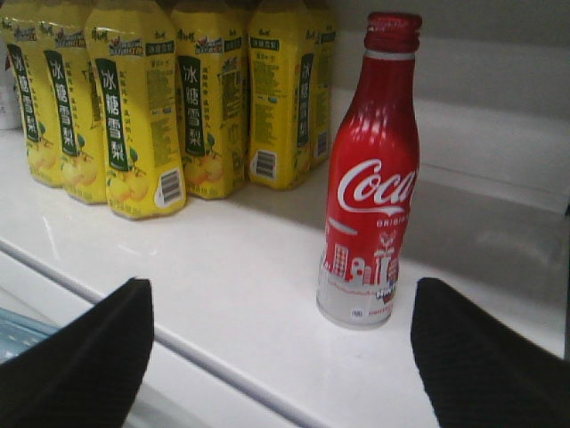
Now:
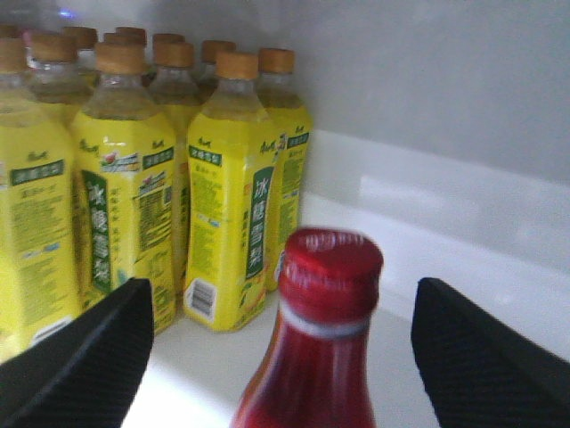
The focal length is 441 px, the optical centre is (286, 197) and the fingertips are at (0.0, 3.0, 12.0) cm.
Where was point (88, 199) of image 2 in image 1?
[183, 80]
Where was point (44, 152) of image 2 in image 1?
[163, 33]
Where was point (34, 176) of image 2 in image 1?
[158, 50]
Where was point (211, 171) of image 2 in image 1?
[270, 56]
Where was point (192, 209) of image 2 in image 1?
[253, 92]
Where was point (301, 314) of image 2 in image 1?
[380, 46]
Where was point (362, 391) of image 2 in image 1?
[411, 103]
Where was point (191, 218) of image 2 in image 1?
[251, 101]
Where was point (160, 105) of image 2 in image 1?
[229, 6]
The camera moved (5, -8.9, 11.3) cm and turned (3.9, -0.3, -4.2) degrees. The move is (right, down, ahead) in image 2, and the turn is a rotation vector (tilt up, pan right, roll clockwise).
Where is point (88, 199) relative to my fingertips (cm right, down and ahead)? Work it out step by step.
Match in image 1: (183, 80)
Lens distortion: small
Without the rotation = (183, 80) rotated by (-3.9, 0.3, 4.2) degrees = (195, 105)
Shift in x = 195 − 88 = 107 px
Pixels from centre = 195 − 286 = -91 px
Depth = (focal length × move right − pixels from centre × move ahead) ÷ shift = (441 × 5 − (-91) × 11.3) ÷ 107 = (2205 − (-1028.3)) ÷ 107 = 3233.3 ÷ 107 = 30.2 cm
Right of the camera = (x − centre x) × depth ÷ focal length = (88 − 286) × 30.2 ÷ 441 = -13.6 cm
Down from the camera = (y − centre y) × depth ÷ focal length = (199 − 197) × 30.2 ÷ 441 = 0.1 cm
From the fingertips = (right, down, depth) − fingertips = (-13.6, 0.1, 30.2) − (0.0, 3.0, 12.0) = (-13.6, -2.9, 18.2) cm
Between the fingers? no
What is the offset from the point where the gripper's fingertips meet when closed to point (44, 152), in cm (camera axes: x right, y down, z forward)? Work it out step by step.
Match in image 1: (163, 33)
Lens distortion: small
Without the rotation = (163, 33) rotated by (-3.9, 0.3, 4.2) degrees = (179, 58)
Shift in x = 179 − 44 = 135 px
Pixels from centre = 179 − 286 = -107 px
Depth = (focal length × move right − pixels from centre × move ahead) ÷ shift = (441 × 5 − (-107) × 11.3) ÷ 135 = (2205 − (-1209.1)) ÷ 135 = 3414.1 ÷ 135 = 25.3 cm
Right of the camera = (x − centre x) × depth ÷ focal length = (44 − 286) × 25.3 ÷ 441 = -13.9 cm
Down from the camera = (y − centre y) × depth ÷ focal length = (152 − 197) × 25.3 ÷ 441 = -2.6 cm
From the fingertips = (right, down, depth) − fingertips = (-13.9, -2.6, 25.3) − (0.0, 3.0, 12.0) = (-13.9, -5.6, 13.3) cm
Between the fingers? no
